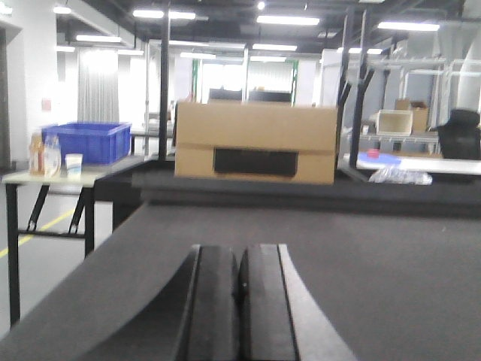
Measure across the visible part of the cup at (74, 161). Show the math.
Real span: about 9.1 cm
Endpoints: (74, 153), (74, 177)
Apparent span = 177 - 153 = 24 px
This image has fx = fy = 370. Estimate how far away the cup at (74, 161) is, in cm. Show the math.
Distance = focal length * real span / apparent span = 370 * 9.1 / 24 = 140.3 cm
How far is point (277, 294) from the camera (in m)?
0.09
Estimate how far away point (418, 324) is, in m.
0.47
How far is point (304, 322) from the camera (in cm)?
7.9
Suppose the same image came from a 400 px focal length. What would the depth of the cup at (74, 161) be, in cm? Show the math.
Distance = focal length * real span / apparent span = 400 * 9.1 / 24 = 151.7 cm
